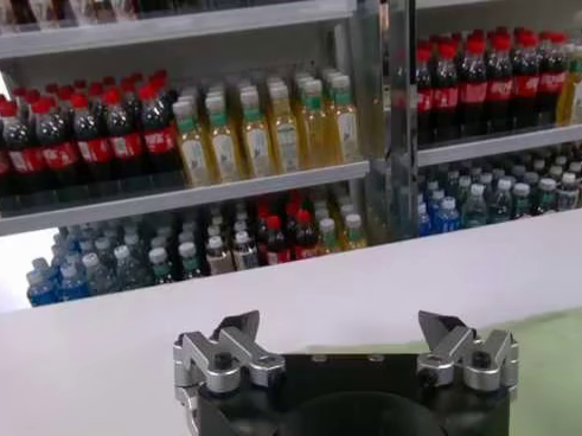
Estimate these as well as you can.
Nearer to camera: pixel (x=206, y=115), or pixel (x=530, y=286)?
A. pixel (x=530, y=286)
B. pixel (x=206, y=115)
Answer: A
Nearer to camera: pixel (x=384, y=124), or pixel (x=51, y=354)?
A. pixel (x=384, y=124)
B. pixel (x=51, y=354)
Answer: B
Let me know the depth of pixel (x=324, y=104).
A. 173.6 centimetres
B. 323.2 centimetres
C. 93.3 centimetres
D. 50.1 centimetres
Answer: C
